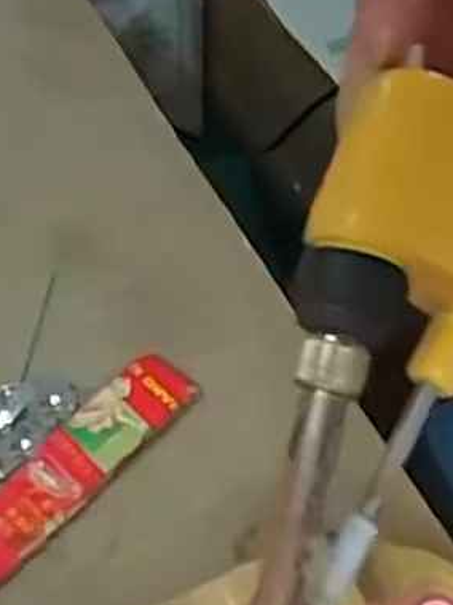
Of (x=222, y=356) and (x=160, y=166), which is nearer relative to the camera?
(x=222, y=356)

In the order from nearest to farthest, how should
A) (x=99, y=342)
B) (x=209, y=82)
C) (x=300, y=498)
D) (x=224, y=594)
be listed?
(x=300, y=498) < (x=224, y=594) < (x=99, y=342) < (x=209, y=82)

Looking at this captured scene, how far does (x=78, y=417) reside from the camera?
302 millimetres

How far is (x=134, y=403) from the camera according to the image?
0.305 metres

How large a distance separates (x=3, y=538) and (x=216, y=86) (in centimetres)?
53.9

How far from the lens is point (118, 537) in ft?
0.944

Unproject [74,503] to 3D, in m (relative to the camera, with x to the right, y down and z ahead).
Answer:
(-0.043, 0.056, 0.290)

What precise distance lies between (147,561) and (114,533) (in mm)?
12

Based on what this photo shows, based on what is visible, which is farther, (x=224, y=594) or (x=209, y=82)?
(x=209, y=82)

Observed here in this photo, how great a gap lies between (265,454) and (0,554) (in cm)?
8.1

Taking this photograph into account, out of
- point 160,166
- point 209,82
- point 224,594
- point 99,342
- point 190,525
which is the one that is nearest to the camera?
point 224,594

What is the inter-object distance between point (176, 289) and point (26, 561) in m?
0.102

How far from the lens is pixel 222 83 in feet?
2.524

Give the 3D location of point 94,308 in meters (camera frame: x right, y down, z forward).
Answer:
(-0.044, 0.002, 0.332)

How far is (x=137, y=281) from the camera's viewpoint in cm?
34.2

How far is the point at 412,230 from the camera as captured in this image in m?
0.163

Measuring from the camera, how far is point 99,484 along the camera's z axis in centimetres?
29.3

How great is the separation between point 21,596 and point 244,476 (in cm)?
7.0

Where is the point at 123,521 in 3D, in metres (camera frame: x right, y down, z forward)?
(-0.029, 0.062, 0.290)

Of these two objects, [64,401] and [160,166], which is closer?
[64,401]

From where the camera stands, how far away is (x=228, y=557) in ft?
0.947

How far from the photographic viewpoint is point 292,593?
161 mm

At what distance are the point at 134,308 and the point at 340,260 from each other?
0.177m
